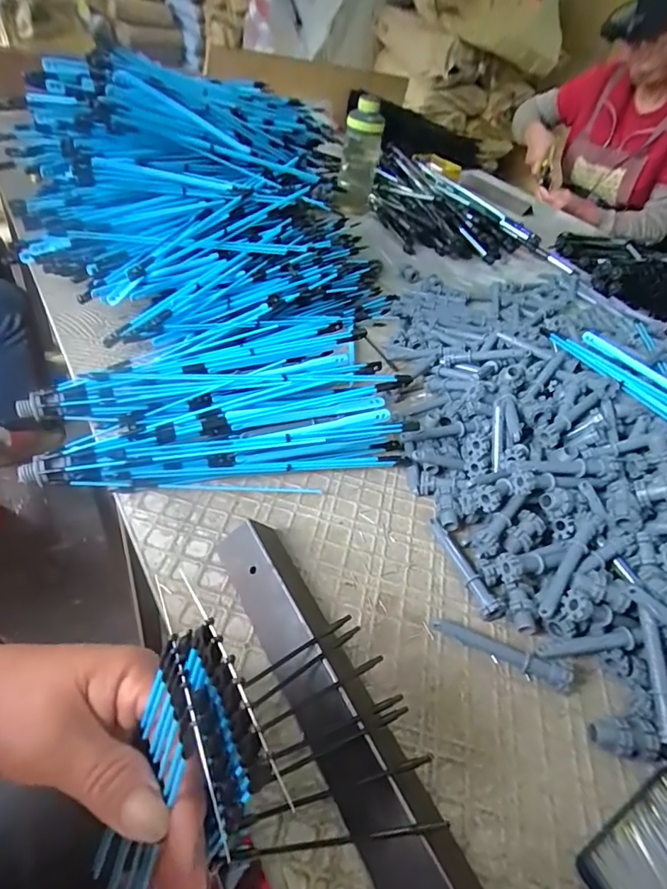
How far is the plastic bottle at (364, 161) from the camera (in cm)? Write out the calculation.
Opposite edges: (368, 94), (353, 214)
Actual span ≈ 23.4 cm
Apparent span = √((368 - 353)² + (214 - 94)²) = 121 px
Focal length ≈ 490 px
Distance from the camera = focal length × actual span / apparent span = 490 × 23.4 / 121 = 94.8 cm
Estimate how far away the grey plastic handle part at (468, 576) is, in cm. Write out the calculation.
Opposite edges: (431, 519), (497, 618)
Actual span ≈ 9.7 cm
Apparent span = √((497 - 431)² + (618 - 519)²) = 119 px
Distance from the camera = focal length × actual span / apparent span = 490 × 9.7 / 119 = 39.9 cm
